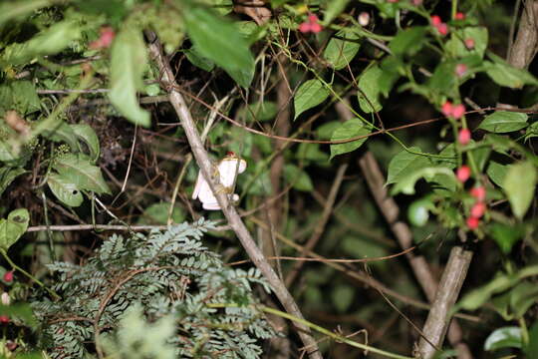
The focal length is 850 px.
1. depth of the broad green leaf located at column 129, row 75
About 630 mm
